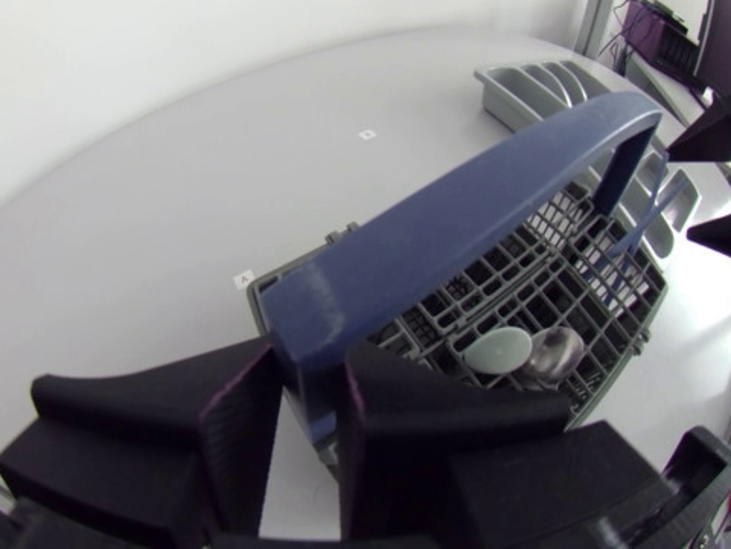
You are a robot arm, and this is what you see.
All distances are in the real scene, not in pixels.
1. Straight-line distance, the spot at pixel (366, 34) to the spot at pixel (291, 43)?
~164 mm
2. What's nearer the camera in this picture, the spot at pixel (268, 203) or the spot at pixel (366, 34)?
the spot at pixel (268, 203)
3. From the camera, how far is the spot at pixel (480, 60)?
~538 mm
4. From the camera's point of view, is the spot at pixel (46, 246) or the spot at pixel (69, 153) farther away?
the spot at pixel (69, 153)
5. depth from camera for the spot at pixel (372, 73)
~485 mm
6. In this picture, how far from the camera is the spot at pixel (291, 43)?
~503 mm
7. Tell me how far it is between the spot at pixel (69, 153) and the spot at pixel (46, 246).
~202 mm
